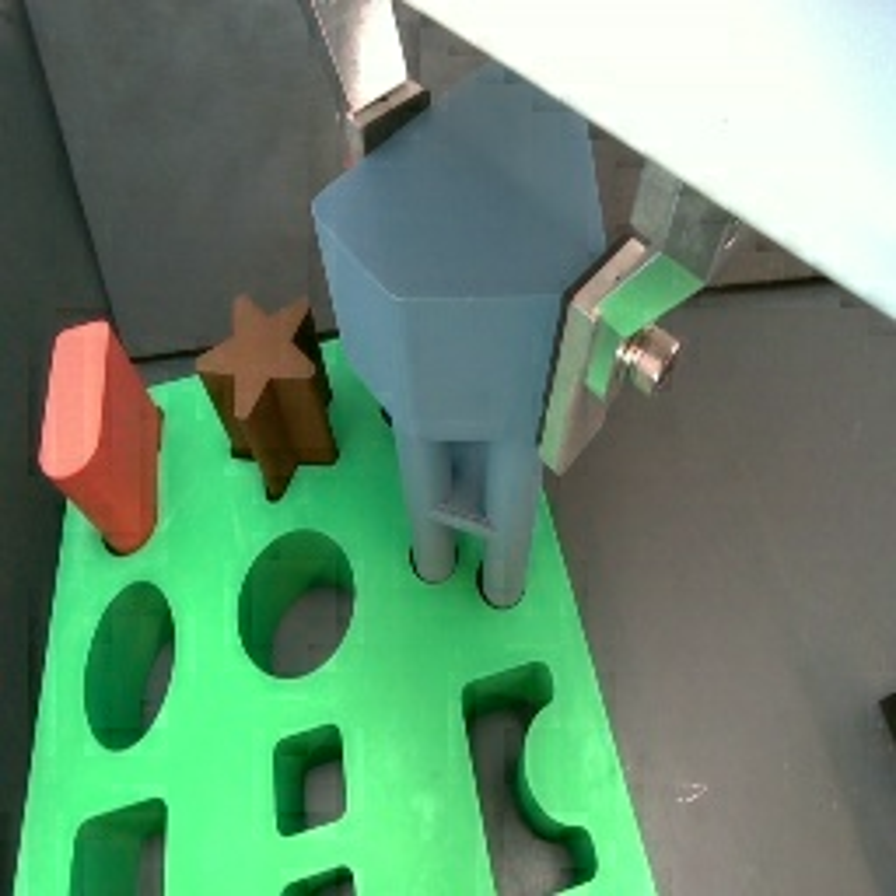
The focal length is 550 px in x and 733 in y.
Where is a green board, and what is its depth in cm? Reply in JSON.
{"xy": [222, 768], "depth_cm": 21.6}
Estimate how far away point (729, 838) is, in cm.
24.2
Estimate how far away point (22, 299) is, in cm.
30.2
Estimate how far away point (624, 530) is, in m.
0.307
